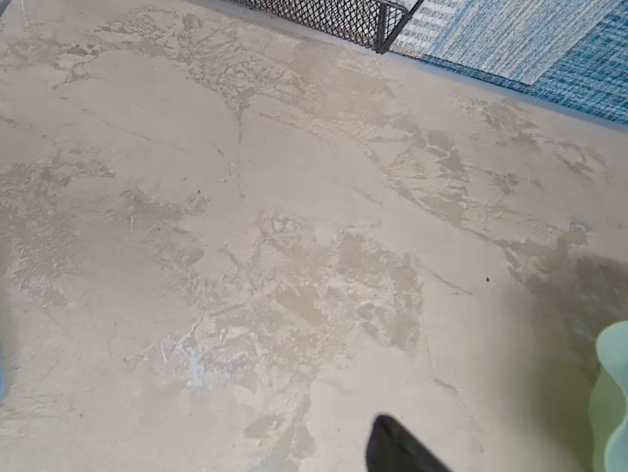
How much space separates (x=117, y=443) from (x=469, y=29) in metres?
0.526

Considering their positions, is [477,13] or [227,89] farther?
[477,13]

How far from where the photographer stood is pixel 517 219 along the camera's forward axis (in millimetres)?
481

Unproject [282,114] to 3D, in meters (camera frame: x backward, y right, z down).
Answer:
(-0.423, -0.033, -0.112)

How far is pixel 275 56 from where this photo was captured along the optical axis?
0.452 meters

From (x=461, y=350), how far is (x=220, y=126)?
25.9cm

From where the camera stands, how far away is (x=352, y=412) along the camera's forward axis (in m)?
0.334

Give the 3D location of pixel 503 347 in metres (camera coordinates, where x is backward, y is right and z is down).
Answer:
(-0.410, 0.137, 0.079)

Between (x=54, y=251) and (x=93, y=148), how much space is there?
0.306ft

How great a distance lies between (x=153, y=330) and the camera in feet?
0.955

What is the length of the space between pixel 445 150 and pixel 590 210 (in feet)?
0.481

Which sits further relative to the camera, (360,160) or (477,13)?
(477,13)

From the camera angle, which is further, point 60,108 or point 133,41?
point 133,41

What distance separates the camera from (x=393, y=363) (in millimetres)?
363

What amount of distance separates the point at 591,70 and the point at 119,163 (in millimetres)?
538

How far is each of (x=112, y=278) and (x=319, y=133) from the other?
239 millimetres

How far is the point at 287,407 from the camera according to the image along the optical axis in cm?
31.5

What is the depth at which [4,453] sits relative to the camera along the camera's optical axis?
0.224 meters

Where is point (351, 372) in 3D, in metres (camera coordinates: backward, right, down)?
(-0.346, 0.021, 0.092)

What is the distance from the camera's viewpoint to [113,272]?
29.3 centimetres

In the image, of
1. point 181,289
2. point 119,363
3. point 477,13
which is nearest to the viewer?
point 119,363

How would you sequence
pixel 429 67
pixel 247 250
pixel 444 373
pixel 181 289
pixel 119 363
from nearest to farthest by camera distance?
pixel 119 363, pixel 181 289, pixel 247 250, pixel 444 373, pixel 429 67

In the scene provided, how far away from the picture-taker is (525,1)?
0.516m
